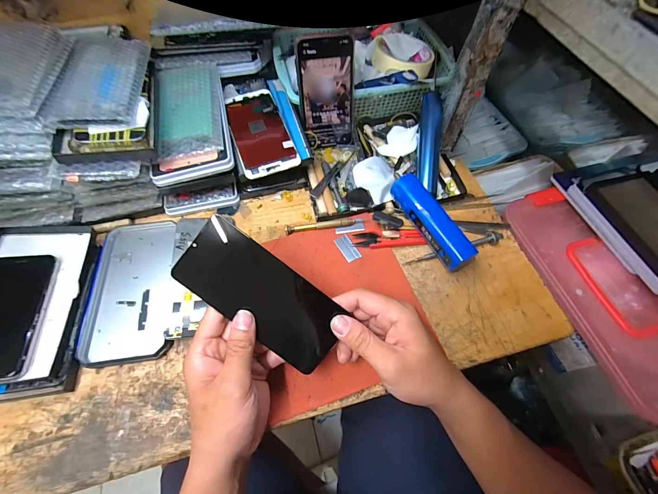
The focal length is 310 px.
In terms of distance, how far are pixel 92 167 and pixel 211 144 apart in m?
0.128

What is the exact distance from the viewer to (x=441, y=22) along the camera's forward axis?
64.0 centimetres

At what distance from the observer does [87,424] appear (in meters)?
0.304

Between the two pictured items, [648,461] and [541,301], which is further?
[648,461]

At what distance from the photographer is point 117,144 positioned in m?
0.343

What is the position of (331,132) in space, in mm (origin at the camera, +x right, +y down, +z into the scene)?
(3, -172, 461)

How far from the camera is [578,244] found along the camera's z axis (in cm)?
42.6

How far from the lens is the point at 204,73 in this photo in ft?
1.412

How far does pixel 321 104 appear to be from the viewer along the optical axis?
42.9cm

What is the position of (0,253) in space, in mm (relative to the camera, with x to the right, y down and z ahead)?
(-380, 7, 357)

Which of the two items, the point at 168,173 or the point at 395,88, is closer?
the point at 168,173

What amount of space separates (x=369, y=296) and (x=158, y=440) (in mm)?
248

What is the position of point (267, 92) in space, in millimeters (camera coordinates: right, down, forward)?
(-92, -230, 458)

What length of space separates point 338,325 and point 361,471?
347 millimetres

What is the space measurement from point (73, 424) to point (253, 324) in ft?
0.701

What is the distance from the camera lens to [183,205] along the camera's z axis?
41.6 centimetres

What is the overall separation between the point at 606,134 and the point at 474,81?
40.0 cm

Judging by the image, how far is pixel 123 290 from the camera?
0.374 m

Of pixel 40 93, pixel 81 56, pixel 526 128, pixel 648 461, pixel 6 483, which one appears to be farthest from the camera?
pixel 526 128

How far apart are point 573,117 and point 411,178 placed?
0.490 meters

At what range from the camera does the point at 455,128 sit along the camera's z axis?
1.449ft

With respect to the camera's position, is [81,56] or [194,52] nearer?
[81,56]

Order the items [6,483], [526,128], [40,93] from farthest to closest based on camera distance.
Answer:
1. [526,128]
2. [40,93]
3. [6,483]
